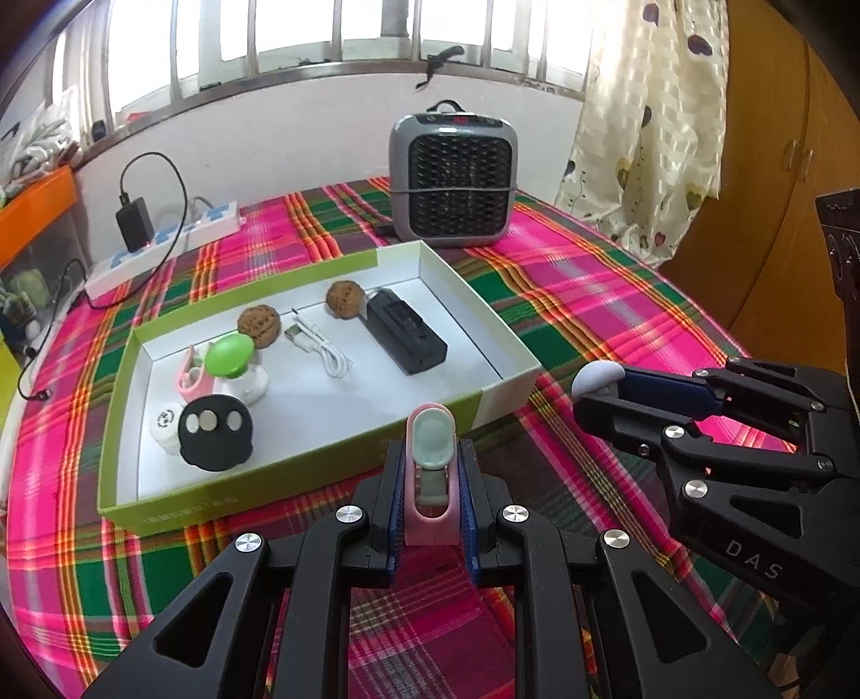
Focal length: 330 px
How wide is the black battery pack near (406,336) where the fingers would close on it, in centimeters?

3.0 centimeters

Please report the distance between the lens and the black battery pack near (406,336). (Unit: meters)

0.192 meters

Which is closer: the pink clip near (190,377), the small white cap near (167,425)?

the small white cap

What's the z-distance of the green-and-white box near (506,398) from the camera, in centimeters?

16.4 centimeters

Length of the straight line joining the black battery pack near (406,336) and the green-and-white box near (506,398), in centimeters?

6.8 centimeters

